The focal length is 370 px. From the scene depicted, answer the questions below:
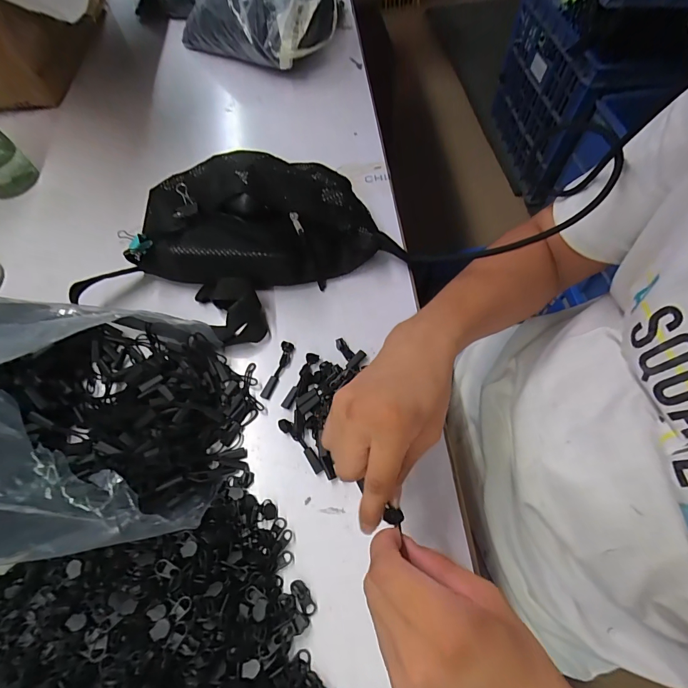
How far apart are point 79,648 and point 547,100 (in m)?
1.747

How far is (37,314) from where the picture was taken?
34.8 cm

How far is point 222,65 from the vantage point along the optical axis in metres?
0.657

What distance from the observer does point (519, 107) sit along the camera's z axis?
148.6cm

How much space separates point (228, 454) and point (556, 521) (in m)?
0.296

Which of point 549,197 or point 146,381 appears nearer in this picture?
point 146,381

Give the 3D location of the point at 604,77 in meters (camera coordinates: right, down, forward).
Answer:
(0.743, -0.761, 1.066)

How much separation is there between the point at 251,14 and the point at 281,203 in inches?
17.60

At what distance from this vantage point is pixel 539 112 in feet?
4.495

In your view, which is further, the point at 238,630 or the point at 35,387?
the point at 35,387

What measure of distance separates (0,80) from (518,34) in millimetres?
1715

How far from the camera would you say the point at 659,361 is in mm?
254

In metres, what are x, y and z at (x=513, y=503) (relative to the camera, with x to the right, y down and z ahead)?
(0.165, 0.155, 0.363)

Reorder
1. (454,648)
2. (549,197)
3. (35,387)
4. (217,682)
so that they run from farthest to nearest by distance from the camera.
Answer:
1. (549,197)
2. (35,387)
3. (217,682)
4. (454,648)

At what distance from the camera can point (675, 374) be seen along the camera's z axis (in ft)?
0.808

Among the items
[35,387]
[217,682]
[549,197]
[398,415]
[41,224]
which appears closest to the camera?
[398,415]

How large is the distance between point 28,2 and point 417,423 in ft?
2.339

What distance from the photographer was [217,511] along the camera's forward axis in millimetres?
312

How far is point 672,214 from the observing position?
0.822 feet

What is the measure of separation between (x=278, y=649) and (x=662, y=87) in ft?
5.045

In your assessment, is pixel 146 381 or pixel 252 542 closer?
pixel 252 542

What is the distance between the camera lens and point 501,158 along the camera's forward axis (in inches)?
66.36

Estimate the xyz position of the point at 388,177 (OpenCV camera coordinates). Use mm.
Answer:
(60, -222, 501)
